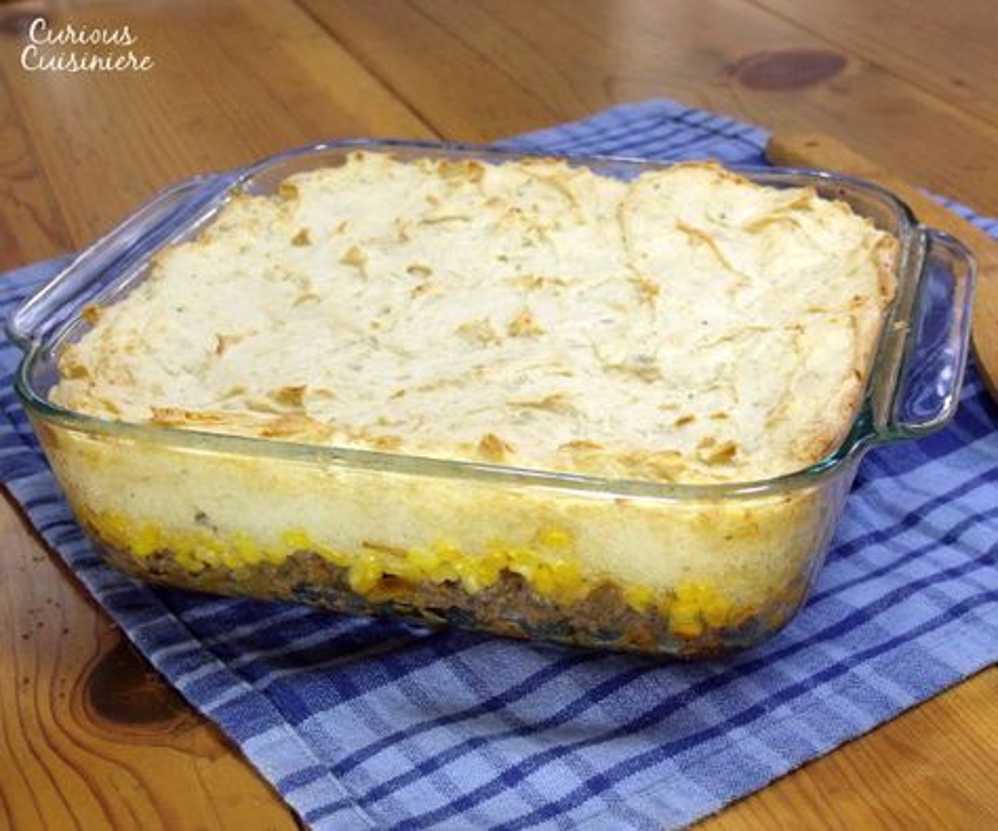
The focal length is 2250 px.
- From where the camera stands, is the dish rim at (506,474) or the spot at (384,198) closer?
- The dish rim at (506,474)
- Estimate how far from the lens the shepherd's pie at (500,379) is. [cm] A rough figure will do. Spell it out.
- Fifty-six centimetres
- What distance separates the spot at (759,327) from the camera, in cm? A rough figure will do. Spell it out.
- Fifty-seven centimetres
